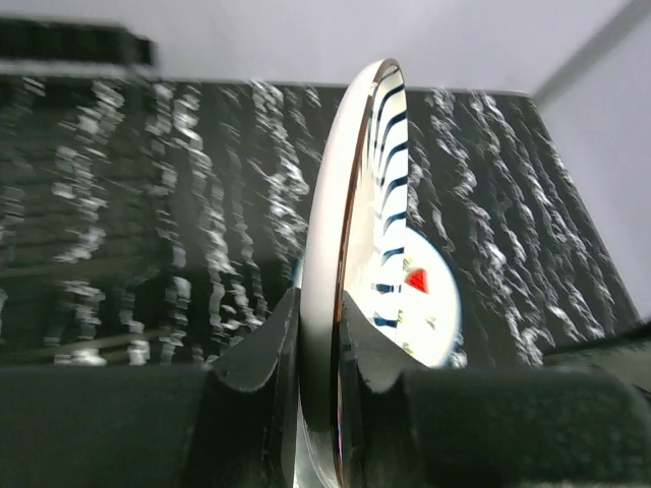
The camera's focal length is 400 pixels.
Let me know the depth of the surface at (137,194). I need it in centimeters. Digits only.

52.8

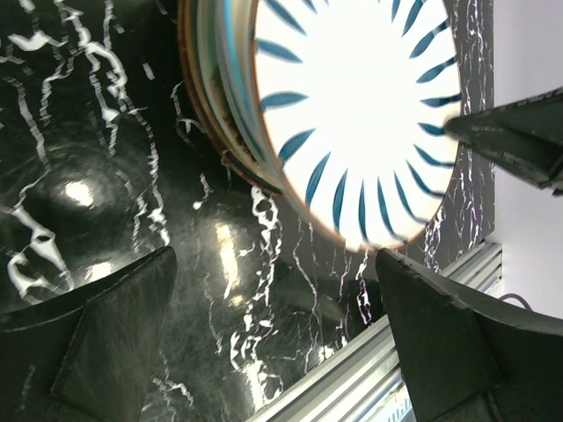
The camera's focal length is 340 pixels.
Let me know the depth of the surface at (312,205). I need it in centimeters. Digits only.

19.0

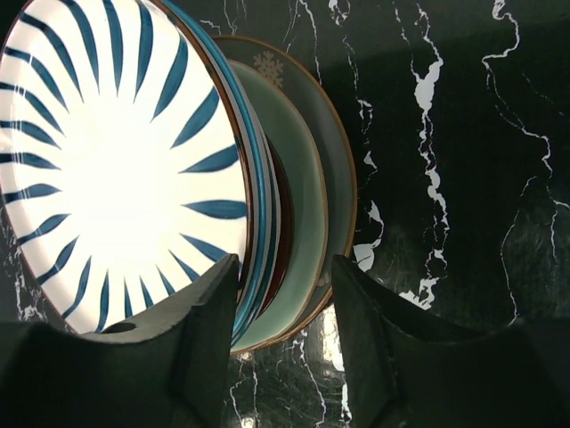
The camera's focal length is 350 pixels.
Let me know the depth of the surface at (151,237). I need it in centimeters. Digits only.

19.5

